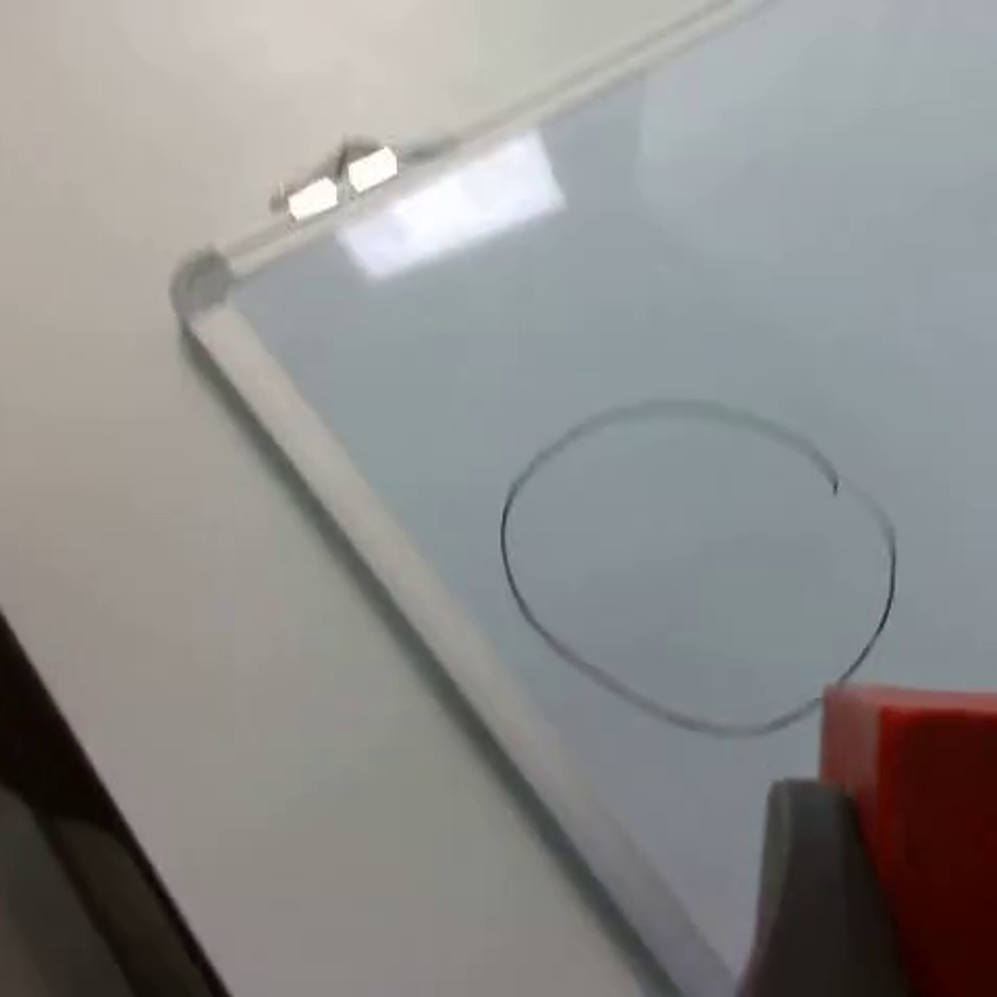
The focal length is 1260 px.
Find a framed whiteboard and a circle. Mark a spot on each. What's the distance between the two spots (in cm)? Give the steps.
Framed whiteboard: pixel (821, 343), depth ≈ 47.4 cm
Circle: pixel (663, 420), depth ≈ 45.8 cm
Offset across the image ≈ 6.7 cm
Depth offset = 47.4 - 45.8 = 1.6 cm
Distance = √(offset across the image² + depth offset²) = √(6.7² + 1.6²) = 6.9 cm
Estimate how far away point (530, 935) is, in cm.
39.2
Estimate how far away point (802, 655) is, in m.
0.426
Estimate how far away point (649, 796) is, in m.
0.406
